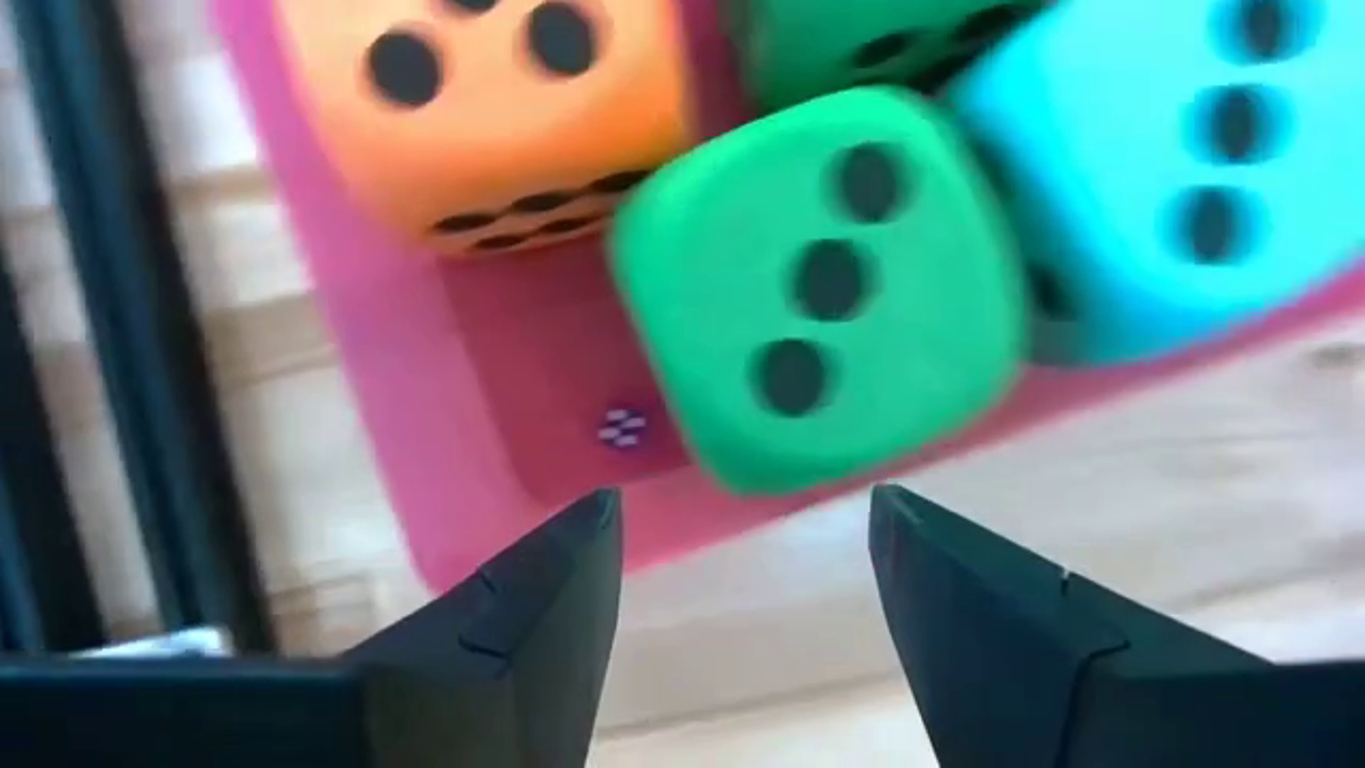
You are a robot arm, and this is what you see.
1. Edge to edge, how wide is the green die at (817, 263)?
a: 4.5 cm
b: 8.0 cm
b: 8.0 cm
2. i need the depth for the green die at (817, 263)
a: 23.9 cm
b: 14.3 cm
b: 14.3 cm
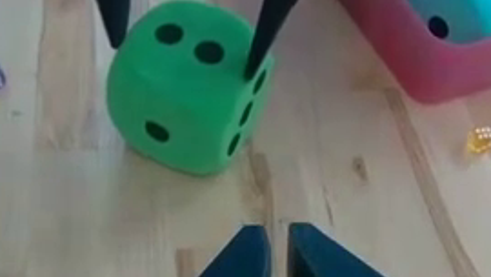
3. Edge to edge, how wide is the bright green die at (184, 104)?
a: 4.9 cm
b: 9.1 cm
b: 9.1 cm
4. i need the depth for the pink tray at (442, 70)
a: 39.9 cm
b: 9.7 cm
c: 19.7 cm
d: 4.8 cm
a: 39.9 cm
